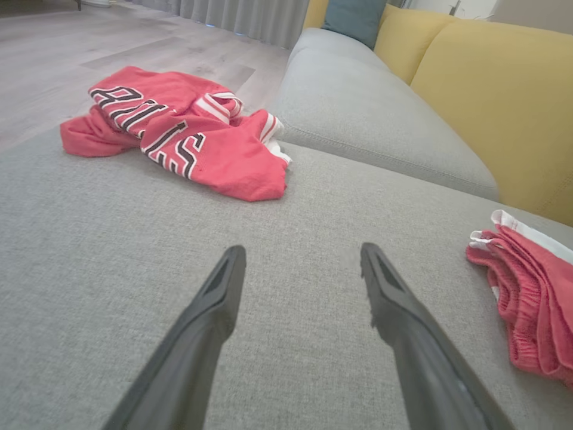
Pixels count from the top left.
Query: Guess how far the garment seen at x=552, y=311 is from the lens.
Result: Estimated at 0.178 m.
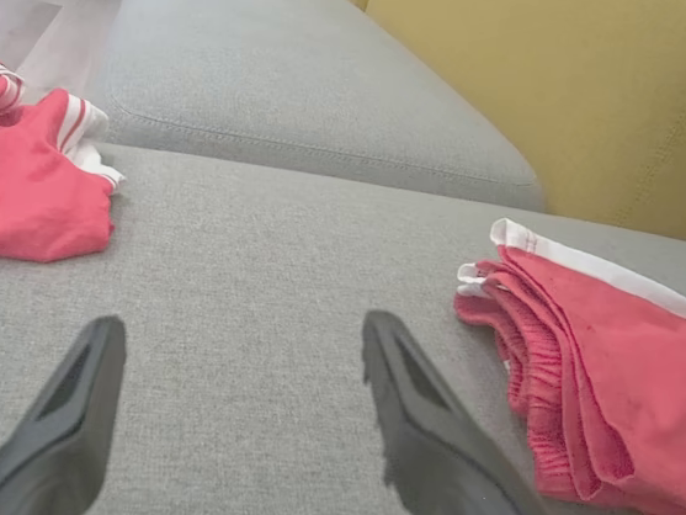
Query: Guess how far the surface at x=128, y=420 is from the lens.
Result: Estimated at 0.221 m.
